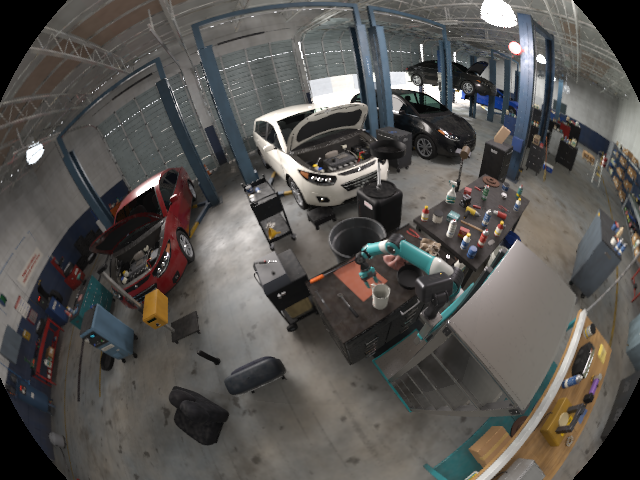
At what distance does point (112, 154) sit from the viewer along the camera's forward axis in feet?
14.501

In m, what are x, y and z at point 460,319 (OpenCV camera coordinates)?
(0.395, 0.223, 0.469)

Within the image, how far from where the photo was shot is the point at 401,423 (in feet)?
4.281

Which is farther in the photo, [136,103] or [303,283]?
[136,103]

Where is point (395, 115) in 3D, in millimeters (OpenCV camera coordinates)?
(1971, -3250, 4571)

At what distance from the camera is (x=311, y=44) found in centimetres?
556.3

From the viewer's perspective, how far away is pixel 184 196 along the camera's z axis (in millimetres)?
4227

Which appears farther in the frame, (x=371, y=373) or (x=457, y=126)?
(x=457, y=126)

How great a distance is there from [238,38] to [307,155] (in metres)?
6.064

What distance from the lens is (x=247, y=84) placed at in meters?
5.719

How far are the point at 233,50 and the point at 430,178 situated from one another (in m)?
7.528

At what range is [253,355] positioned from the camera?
2.077 m

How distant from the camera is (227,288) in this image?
285.1cm

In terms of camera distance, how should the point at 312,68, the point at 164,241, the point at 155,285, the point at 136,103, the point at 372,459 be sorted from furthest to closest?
the point at 312,68
the point at 136,103
the point at 164,241
the point at 155,285
the point at 372,459

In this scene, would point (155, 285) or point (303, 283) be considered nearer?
point (303, 283)

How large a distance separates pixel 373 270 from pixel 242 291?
2.129m

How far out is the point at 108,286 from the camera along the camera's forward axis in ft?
11.369

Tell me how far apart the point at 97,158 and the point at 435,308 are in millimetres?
9837

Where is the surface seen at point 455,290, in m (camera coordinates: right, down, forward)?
(0.643, 0.240, 0.834)

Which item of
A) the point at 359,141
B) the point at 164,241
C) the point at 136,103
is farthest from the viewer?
the point at 136,103

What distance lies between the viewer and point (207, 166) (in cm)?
683.6

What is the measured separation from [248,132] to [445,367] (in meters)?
8.349

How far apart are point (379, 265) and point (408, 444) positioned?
5.731 feet
